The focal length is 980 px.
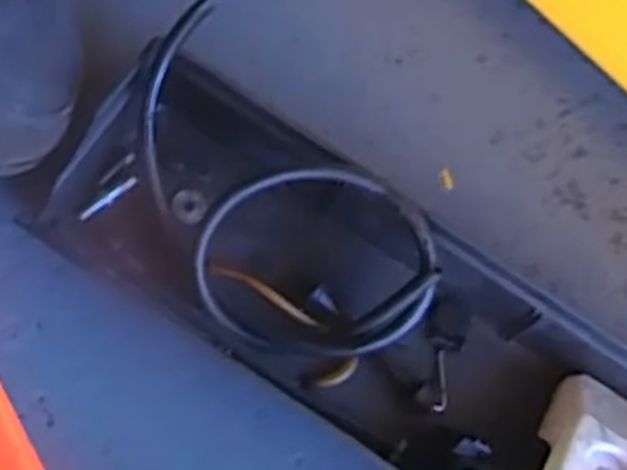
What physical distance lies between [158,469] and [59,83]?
0.525ft

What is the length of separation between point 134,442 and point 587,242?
0.702 feet

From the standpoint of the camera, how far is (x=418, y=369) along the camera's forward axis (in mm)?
414

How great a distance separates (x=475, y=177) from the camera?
0.447 metres

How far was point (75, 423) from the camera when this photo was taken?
14.98 inches

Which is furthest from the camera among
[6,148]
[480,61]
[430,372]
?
[480,61]

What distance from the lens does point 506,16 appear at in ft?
1.541

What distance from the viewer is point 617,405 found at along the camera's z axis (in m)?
0.409

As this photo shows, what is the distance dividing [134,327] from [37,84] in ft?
0.354

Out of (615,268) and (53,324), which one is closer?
(53,324)

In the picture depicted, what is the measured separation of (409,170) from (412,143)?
0.013 metres

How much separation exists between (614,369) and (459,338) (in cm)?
5.9

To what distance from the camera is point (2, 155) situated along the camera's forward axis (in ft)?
1.224

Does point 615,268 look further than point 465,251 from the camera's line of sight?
Yes

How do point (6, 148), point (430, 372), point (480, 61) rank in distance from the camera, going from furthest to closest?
point (480, 61) > point (430, 372) > point (6, 148)

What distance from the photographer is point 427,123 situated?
0.454 m

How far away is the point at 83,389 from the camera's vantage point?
15.25 inches

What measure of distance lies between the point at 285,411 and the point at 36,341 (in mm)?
107

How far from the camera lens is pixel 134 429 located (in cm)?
38.7

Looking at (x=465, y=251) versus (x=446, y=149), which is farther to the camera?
(x=446, y=149)

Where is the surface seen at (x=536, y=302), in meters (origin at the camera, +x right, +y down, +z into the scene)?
(0.084, 0.027, 0.395)

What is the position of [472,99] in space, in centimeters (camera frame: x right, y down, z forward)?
(6.9, -6.0, 46.0)

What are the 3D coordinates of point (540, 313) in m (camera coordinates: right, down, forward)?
(0.086, 0.031, 0.397)
